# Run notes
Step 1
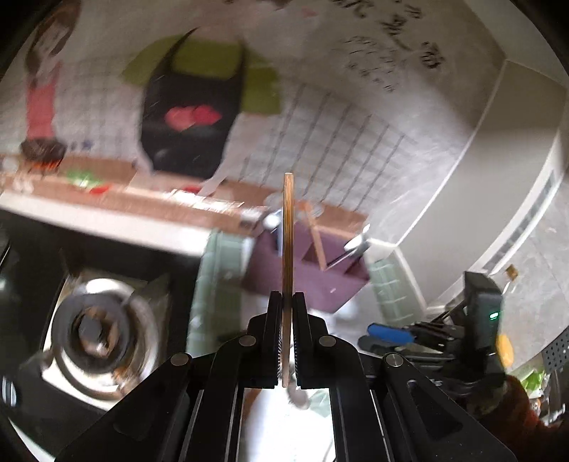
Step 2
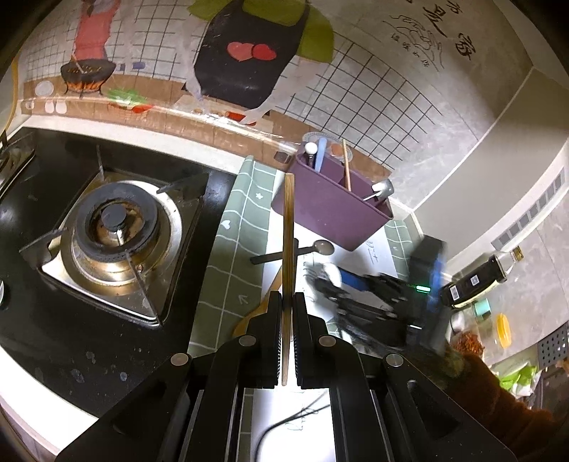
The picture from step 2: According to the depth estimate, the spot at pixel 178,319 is 20.6cm from the camera.
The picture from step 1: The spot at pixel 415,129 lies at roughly 31.5cm from the camera.
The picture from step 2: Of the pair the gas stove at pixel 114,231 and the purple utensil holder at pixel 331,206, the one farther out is the purple utensil holder.
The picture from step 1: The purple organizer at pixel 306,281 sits 31.7cm from the camera.
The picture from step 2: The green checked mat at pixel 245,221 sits 32.4cm from the camera.
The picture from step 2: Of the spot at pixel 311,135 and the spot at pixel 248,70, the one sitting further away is the spot at pixel 311,135.
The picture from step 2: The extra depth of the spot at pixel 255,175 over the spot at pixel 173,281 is 17.7cm.
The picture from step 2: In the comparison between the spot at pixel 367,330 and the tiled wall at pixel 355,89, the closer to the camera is the spot at pixel 367,330.
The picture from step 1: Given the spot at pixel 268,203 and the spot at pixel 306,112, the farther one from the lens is the spot at pixel 268,203.
